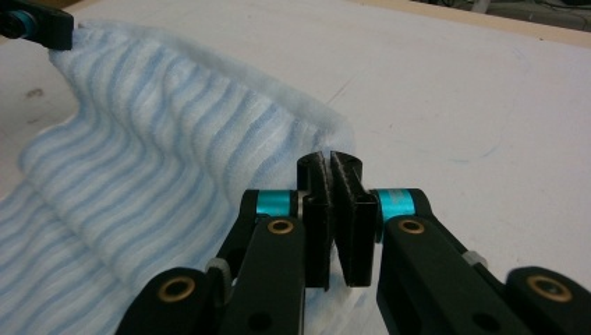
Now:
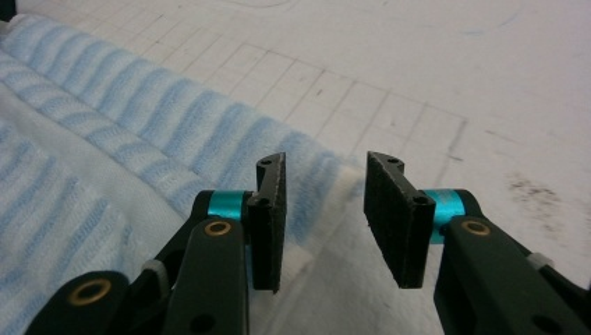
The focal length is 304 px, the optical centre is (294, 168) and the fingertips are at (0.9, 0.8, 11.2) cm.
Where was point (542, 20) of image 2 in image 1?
[516, 155]
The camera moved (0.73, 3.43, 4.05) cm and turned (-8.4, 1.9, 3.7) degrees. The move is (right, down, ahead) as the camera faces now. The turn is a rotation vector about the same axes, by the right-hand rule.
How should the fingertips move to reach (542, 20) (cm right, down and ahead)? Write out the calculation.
Same point in image 1: (516, 155)
Lens distortion: small
Without the rotation = (516, 155) rotated by (8.4, -1.9, -3.7) degrees = (502, 97)
Shift in y = 97 - 20 = 77 px
Pixels from centre = 97 - 168 = -71 px
Depth = (focal length * move down - pixels from centre * move ahead) / shift = (304 * 3.43 - (-71) * 4.05) / 77 = (1042.72 - (-287.55)) / 77 = 1330.27 / 77 = 17.3 cm
Right of the camera: about 14.3 cm
Down from the camera: about -8.5 cm
From the fingertips = (right, down, depth) - fingertips = (14.3, -8.5, 17.3) - (0.9, 0.8, 11.2) = (13.4, -9.3, 6.1) cm
Between the fingers? no
